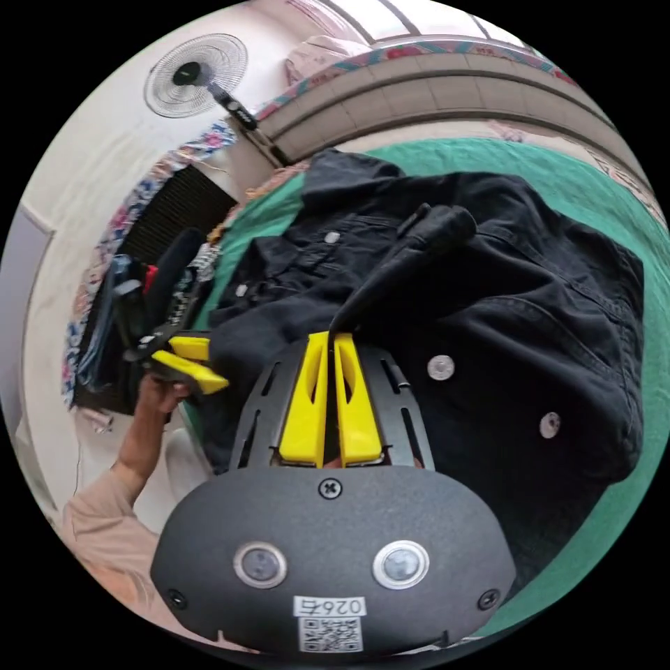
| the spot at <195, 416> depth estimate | 12 inches |
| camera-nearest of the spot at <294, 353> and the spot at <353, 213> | The spot at <294, 353> |
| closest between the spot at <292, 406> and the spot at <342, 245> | The spot at <292, 406> |
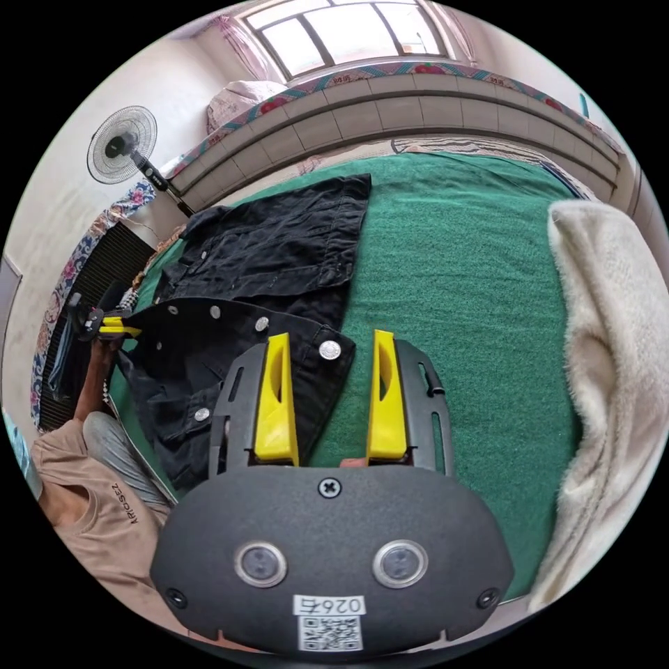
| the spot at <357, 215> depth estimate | 9 inches |
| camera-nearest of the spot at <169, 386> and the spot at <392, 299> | The spot at <392, 299> |
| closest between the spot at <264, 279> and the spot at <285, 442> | The spot at <285, 442> |
